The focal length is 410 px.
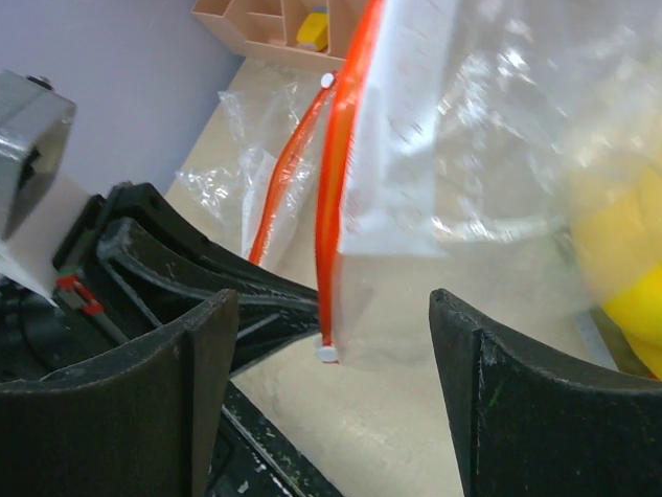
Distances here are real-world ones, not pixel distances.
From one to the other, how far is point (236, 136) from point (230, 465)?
0.38 metres

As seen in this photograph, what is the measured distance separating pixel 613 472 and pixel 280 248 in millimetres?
407

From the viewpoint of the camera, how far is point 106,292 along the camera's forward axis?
0.521 feet

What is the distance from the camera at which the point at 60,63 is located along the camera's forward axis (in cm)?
51.3

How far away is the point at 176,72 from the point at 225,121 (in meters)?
0.10

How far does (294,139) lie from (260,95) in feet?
0.33

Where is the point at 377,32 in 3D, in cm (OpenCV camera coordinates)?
(1.5, -7.1, 13.5)

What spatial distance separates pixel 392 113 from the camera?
0.466 ft

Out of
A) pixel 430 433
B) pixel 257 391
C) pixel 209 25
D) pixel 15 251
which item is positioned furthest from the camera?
pixel 209 25

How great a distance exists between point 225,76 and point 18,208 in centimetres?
60.6

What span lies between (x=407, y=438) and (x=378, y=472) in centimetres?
4.1

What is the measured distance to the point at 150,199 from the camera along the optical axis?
19.1cm

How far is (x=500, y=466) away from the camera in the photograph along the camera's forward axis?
8.4cm

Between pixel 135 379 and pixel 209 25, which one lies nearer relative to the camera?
pixel 135 379

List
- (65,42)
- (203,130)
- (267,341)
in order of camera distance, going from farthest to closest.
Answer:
1. (203,130)
2. (65,42)
3. (267,341)

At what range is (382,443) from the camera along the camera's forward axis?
369 millimetres

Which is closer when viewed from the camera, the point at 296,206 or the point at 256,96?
the point at 296,206

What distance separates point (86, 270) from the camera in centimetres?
15.3

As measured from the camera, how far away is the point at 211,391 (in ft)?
0.38

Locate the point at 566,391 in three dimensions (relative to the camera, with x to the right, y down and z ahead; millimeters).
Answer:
(35, 22, 60)

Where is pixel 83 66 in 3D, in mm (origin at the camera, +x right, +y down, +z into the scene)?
(-320, -235, 531)

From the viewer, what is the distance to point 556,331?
325mm

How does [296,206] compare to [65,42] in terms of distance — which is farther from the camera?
[65,42]
